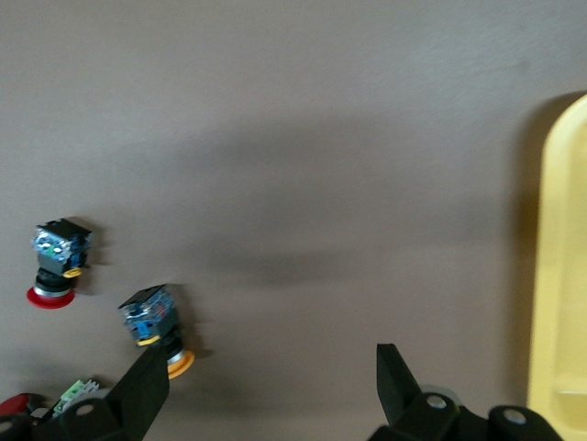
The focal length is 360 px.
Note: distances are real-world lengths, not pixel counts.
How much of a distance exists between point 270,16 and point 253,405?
0.349 m

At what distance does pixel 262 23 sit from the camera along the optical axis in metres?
0.250

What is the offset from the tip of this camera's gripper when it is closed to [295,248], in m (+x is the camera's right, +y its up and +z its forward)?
(0.011, 0.038, 0.134)

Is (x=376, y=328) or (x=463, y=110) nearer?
(x=463, y=110)

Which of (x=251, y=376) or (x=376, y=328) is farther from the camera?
(x=251, y=376)

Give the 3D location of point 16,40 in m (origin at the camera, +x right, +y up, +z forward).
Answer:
(-0.228, 0.148, 0.289)

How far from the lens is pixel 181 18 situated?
0.260 meters

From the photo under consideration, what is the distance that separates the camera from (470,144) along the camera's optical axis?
0.248 m

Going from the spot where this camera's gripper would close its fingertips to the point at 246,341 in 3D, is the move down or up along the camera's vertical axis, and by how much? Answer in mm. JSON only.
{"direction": "down", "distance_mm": 53}

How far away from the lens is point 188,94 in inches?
10.86

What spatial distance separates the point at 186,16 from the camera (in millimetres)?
259

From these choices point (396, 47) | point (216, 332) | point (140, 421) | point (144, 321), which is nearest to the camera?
point (140, 421)

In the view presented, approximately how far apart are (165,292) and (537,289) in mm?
303

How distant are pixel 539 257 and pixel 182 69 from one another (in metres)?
0.289

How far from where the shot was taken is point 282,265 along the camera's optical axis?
0.305 m

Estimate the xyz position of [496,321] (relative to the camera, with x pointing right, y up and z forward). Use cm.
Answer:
(16.1, -7.9, 28.2)

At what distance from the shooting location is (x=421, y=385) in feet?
1.019

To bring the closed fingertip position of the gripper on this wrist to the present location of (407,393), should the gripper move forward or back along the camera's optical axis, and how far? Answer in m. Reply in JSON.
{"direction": "back", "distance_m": 0.051}

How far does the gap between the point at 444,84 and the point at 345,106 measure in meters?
0.068

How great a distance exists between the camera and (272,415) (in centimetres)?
35.7

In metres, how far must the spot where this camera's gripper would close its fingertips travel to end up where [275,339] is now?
0.172

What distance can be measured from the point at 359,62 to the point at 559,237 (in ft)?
0.579

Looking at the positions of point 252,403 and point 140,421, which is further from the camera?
point 252,403

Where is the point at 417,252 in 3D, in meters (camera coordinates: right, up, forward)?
(0.096, -0.024, 0.279)

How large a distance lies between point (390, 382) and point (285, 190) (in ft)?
0.606

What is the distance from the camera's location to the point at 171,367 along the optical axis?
0.323 metres

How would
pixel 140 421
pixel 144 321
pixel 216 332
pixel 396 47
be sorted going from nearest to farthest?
1. pixel 140 421
2. pixel 396 47
3. pixel 144 321
4. pixel 216 332
